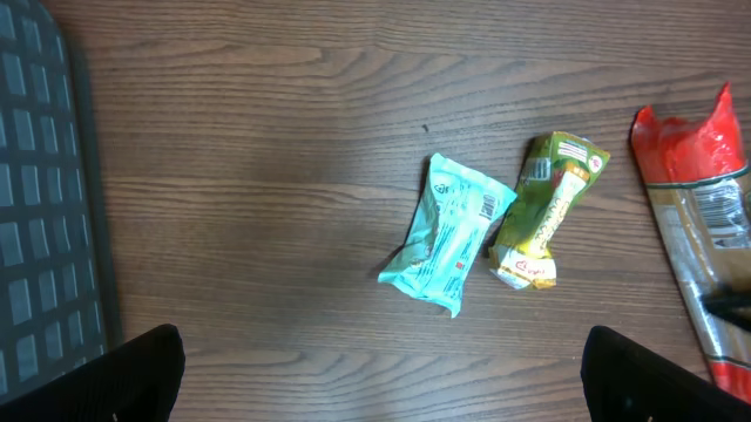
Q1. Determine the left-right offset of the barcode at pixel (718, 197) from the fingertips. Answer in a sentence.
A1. I'd say 11.1 inches to the right.

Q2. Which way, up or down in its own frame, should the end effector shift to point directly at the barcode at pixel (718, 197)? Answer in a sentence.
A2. Shift down.

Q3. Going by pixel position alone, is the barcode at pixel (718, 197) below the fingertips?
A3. No.

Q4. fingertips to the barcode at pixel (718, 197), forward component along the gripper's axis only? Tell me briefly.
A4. Approx. 8.5 inches.

